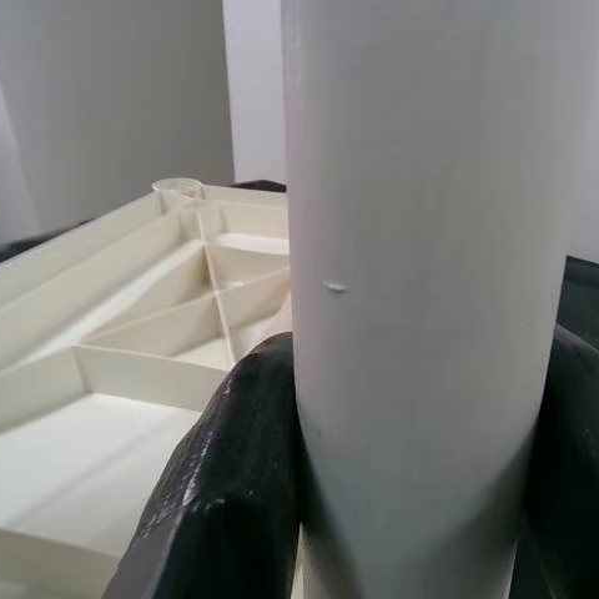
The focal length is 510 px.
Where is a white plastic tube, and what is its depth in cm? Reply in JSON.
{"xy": [437, 111], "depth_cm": 5.2}
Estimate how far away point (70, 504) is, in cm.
23.7
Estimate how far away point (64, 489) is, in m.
0.245
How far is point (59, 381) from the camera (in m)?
0.315
